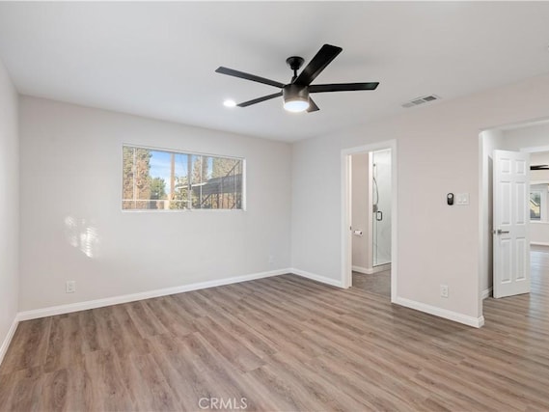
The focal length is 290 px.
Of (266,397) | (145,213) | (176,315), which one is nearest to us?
(266,397)

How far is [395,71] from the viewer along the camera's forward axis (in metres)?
2.64

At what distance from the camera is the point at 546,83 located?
8.49 ft

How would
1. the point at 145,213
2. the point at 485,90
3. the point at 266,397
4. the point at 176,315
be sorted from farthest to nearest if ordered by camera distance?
1. the point at 145,213
2. the point at 176,315
3. the point at 485,90
4. the point at 266,397

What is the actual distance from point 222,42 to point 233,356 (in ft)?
8.54

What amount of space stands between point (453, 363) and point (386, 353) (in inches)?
21.1

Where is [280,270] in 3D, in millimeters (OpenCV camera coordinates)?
(120, 1245, 5554)

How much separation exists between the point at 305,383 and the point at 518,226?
4134 millimetres

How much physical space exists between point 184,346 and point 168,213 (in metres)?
2.15

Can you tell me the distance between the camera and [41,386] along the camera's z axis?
7.16 ft

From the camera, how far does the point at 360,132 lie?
4338mm

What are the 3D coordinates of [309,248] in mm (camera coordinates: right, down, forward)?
(651, 787, 5322)

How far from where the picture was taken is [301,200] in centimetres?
550

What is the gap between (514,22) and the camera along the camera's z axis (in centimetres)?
189

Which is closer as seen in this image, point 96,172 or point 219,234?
point 96,172

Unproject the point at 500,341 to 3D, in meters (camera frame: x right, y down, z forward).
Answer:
(2.20, 1.32, 2.73)

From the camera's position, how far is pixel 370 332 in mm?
2974

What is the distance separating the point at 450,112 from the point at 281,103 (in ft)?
6.53

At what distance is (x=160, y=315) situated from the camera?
3514mm

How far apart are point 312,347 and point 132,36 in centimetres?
298

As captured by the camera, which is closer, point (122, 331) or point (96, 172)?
point (122, 331)

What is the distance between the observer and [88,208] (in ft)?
12.4
